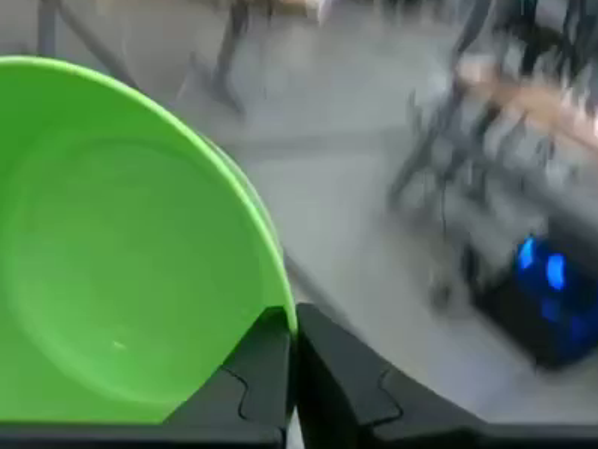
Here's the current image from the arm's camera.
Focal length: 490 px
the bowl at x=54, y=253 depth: 14.2 centimeters
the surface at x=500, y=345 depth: 220.1 centimeters
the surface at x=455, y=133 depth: 260.3 centimeters
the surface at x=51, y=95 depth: 11.2 centimeters
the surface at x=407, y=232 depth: 260.9 centimeters
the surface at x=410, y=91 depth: 406.5 centimeters
